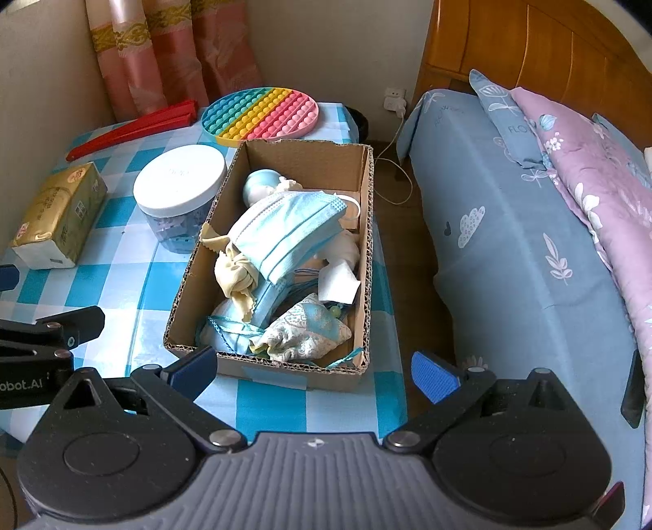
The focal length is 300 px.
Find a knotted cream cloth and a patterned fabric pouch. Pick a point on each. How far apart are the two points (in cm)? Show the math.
Knotted cream cloth: pixel (236, 273), depth ≈ 21.6 cm
Patterned fabric pouch: pixel (302, 334), depth ≈ 21.1 cm
Gap across the image ≈ 6.4 cm
Depth gap = 21.6 - 21.1 = 0.5 cm
Total distance = √(gap across the image² + depth gap²) = √(6.4² + 0.5²) = 6.4 cm
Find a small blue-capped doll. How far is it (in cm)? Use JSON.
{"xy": [259, 184], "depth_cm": 28.5}
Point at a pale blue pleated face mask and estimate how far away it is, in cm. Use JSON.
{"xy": [285, 228], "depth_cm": 21.8}
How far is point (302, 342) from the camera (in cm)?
21.2
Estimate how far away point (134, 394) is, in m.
0.07
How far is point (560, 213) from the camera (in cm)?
54.1
